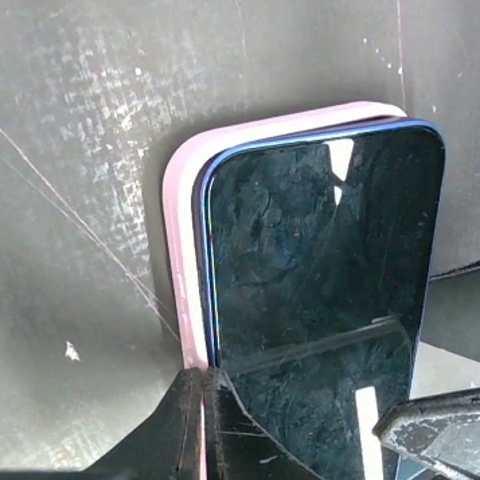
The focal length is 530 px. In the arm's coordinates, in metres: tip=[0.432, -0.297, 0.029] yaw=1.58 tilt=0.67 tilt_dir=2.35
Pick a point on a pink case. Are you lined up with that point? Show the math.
Pink case: pixel (196, 152)
Spot straight below the gripper: (186, 367)
Gap right in the image ≈ -0.001 m
Gap up in the image ≈ 0.063 m
Image right, in the arm's axes = (cos(yaw), sin(yaw)) = (cos(1.58), sin(1.58)) = (-0.009, 1.000)
Image up, in the arm's axes = (-sin(yaw), cos(yaw)) = (-1.000, -0.009)
Move = gap right * image right + gap up * image up = -0.001 * (-0.009, 1.000) + 0.063 * (-1.000, -0.009) = (-0.063, -0.002) m
New position = tip + move = (0.432, -0.297) + (-0.063, -0.002) = (0.369, -0.299) m
Distance to move = sqrt((-0.063)^2 + (-0.002)^2) = 0.063 m
Lined up (within 0.02 m)? 0.063 >= 0.02, so no
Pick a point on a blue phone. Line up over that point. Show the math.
Blue phone: pixel (316, 221)
Spot straight below the gripper: (186, 367)
Gap right in the image ≈ 0.028 m
Gap up in the image ≈ 0.045 m
Image right, in the arm's axes = (cos(yaw), sin(yaw)) = (cos(1.58), sin(1.58)) = (-0.009, 1.000)
Image up, in the arm's axes = (-sin(yaw), cos(yaw)) = (-1.000, -0.009)
Move = gap right * image right + gap up * image up = 0.028 * (-0.009, 1.000) + 0.045 * (-1.000, -0.009) = (-0.045, 0.028) m
New position = tip + move = (0.432, -0.297) + (-0.045, 0.028) = (0.387, -0.269) m
Distance to move = sqrt((-0.045)^2 + 0.028^2) = 0.053 m
Lined up already (within 0.02 m)? 0.053 >= 0.02, so no
